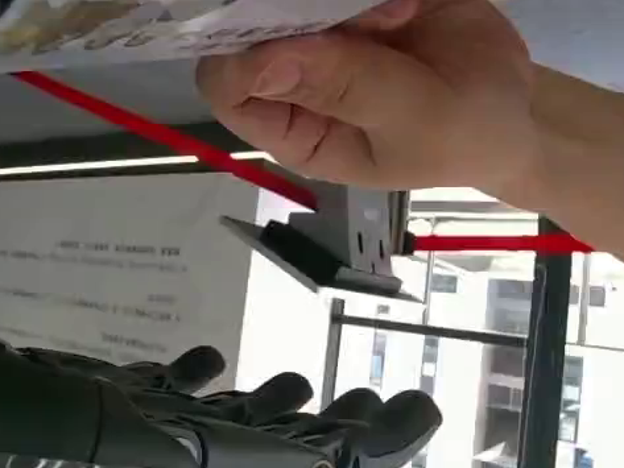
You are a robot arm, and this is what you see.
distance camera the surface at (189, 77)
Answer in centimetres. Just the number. 283.5
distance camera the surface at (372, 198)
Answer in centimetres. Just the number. 133.6
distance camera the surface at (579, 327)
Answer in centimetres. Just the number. 308.6
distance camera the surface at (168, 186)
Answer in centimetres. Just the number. 354.7
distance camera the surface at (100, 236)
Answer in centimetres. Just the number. 373.6
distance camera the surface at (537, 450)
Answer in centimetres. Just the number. 298.9
